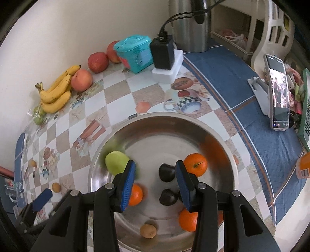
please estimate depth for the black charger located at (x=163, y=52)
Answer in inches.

7.3 inches

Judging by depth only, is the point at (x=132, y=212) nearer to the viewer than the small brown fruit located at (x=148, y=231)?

no

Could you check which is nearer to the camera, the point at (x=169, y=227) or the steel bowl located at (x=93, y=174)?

the point at (x=169, y=227)

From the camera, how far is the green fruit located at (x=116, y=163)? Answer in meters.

0.167 meters

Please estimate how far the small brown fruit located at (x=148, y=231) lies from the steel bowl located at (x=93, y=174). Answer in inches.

5.0 inches

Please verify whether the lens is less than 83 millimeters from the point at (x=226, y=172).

no

